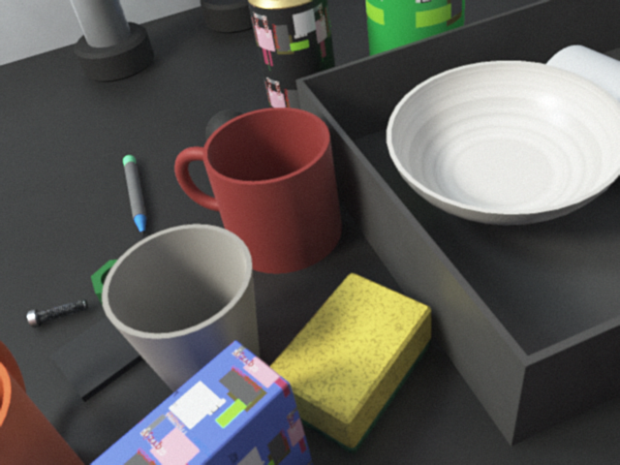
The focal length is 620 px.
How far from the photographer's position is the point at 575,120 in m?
0.45

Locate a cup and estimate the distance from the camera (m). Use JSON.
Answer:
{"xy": [183, 297], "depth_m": 0.390}

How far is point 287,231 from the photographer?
1.378 feet

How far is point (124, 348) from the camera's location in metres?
0.41

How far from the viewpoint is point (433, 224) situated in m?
0.46

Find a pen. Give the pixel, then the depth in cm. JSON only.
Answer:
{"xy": [135, 193], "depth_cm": 52.2}

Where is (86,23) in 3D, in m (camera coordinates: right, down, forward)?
(-0.238, -0.223, 0.664)

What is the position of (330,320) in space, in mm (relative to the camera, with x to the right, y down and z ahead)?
(12, 51, 365)

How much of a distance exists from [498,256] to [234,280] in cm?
18.3

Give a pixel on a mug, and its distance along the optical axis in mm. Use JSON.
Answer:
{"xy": [276, 208], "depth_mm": 406}

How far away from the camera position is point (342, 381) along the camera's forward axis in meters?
0.33

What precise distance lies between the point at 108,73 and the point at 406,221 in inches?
17.89

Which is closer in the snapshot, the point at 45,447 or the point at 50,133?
the point at 45,447

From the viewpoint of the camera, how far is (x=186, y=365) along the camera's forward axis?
0.33 meters

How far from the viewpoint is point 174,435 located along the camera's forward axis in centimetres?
26.7

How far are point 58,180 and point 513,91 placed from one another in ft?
1.32

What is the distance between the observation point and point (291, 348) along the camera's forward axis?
35.5cm

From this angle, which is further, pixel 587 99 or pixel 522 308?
pixel 587 99

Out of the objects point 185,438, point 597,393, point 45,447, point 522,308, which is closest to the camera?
point 185,438

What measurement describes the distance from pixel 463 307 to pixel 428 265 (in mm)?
37

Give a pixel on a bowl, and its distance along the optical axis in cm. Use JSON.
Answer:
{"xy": [507, 141], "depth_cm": 47.3}
